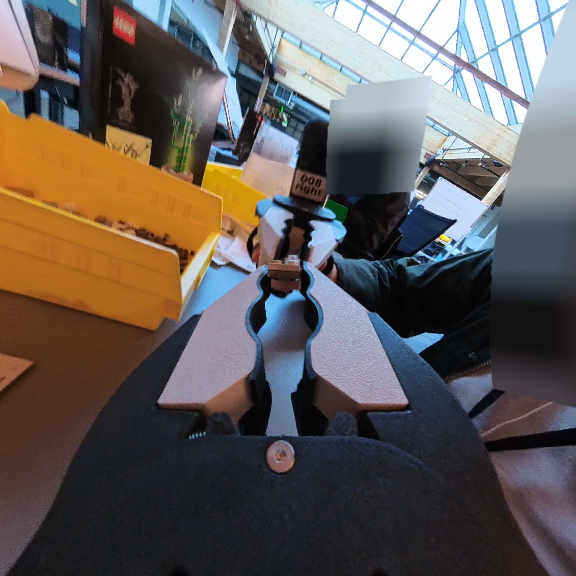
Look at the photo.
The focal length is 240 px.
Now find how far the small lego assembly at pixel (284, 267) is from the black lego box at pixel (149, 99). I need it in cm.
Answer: Around 42.3 centimeters
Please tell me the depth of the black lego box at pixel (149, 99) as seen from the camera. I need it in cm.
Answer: Around 36.6 centimeters
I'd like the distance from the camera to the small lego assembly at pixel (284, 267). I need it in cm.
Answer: Around 12.0 centimeters
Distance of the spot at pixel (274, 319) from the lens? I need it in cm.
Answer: Around 35.3 centimeters
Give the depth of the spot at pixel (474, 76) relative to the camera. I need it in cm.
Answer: Around 468.9 centimeters
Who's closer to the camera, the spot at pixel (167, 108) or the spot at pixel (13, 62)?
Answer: The spot at pixel (13, 62)
